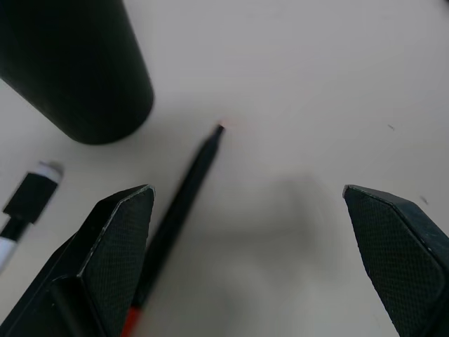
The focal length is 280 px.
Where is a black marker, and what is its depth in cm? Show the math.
Position in the image: (184, 204)
Endpoints: (160, 224), (178, 233)
Size in pixels = sqrt((178 - 160)**2 + (233 - 224)**2) = 20 px
Actual size ~ 1.0 cm
Depth = focal length * actual size / size in pixels = 280 * 1.0 / 20 = 14.0 cm
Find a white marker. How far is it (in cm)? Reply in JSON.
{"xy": [25, 204], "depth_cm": 14.0}
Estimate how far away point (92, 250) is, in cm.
6.0
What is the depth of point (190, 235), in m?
0.135
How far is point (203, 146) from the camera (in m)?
0.153
